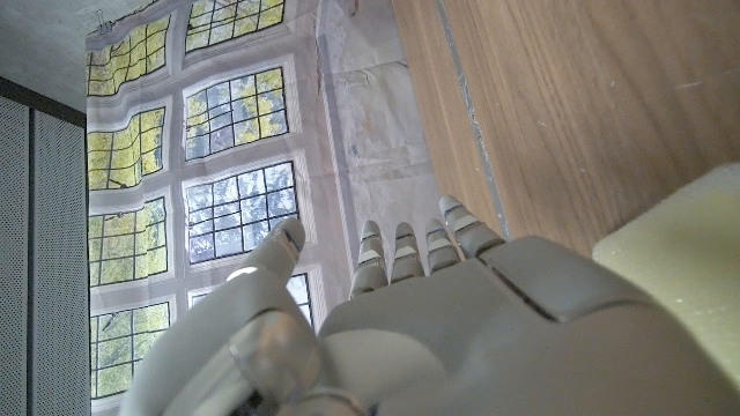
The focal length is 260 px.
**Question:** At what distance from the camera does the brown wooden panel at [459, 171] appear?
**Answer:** 37.9 cm

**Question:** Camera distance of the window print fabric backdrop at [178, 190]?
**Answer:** 61.3 cm

